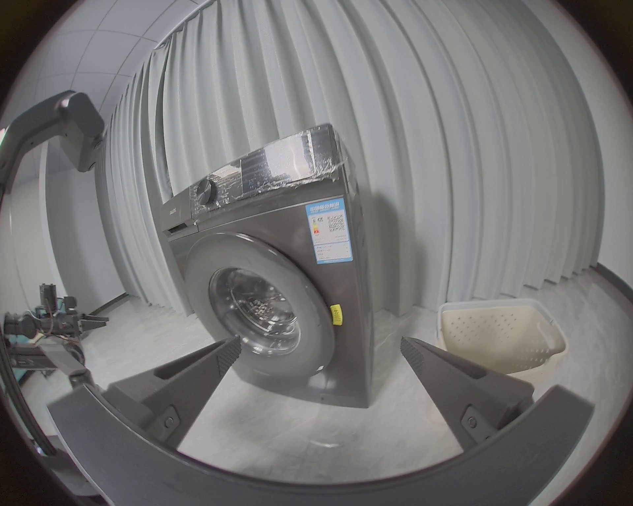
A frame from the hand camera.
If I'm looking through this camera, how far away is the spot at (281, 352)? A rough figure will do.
Its depth is about 47 cm.
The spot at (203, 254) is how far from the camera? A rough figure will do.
Its depth is about 41 cm.
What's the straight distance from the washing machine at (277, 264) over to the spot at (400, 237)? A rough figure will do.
The distance is about 65 cm.
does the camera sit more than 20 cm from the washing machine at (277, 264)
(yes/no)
Yes
